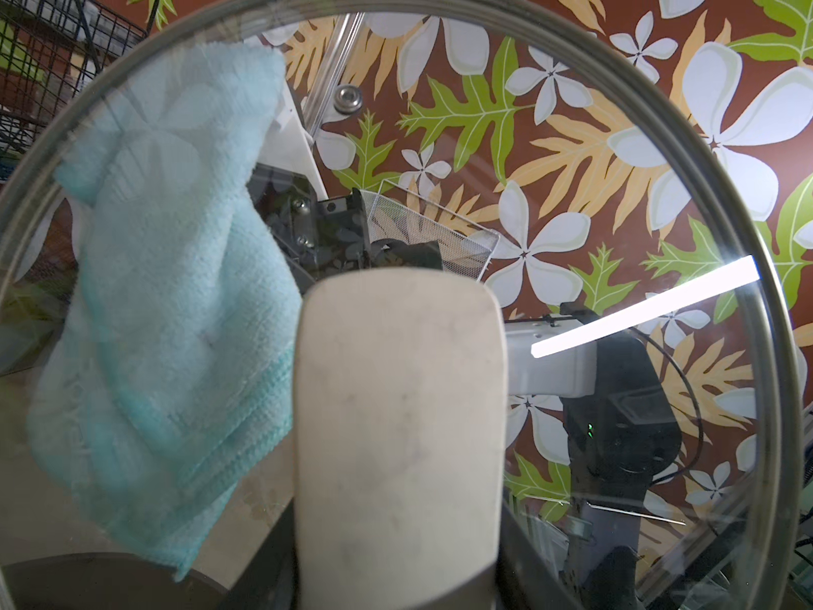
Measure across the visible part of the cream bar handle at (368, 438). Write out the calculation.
Actual size ≈ 3.9 cm
Opposite edges: (293, 438), (503, 438)
Size in the image = 503 - 293 = 210 px
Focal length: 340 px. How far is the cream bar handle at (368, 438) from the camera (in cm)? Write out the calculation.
Distance from the camera = focal length * actual size / size in the image = 340 * 3.9 / 210 = 6.3 cm
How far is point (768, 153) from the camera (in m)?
0.518
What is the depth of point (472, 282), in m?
0.066
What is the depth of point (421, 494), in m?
0.061
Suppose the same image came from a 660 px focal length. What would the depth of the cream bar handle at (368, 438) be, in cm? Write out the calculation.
Distance from the camera = focal length * actual size / size in the image = 660 * 3.9 / 210 = 12.3 cm
